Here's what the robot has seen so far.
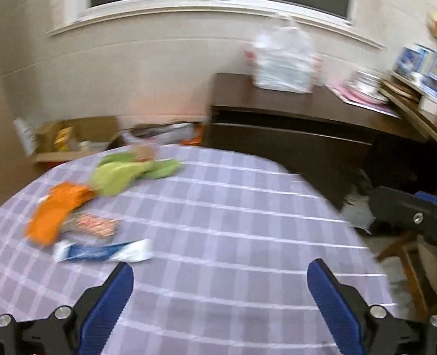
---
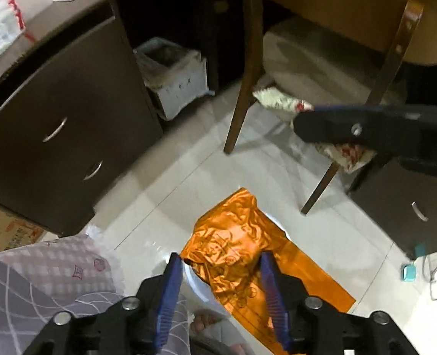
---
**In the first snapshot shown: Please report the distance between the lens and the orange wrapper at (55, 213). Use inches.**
8.6

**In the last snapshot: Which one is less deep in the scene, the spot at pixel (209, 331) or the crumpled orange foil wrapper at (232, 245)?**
crumpled orange foil wrapper at (232, 245)

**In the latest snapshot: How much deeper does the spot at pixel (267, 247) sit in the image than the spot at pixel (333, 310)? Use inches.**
2.1

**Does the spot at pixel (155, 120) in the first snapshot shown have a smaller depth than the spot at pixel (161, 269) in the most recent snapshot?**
No.

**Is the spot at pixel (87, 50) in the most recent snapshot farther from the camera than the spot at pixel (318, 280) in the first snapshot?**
Yes.

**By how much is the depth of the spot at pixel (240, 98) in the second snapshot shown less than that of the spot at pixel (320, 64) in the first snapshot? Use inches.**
9.6

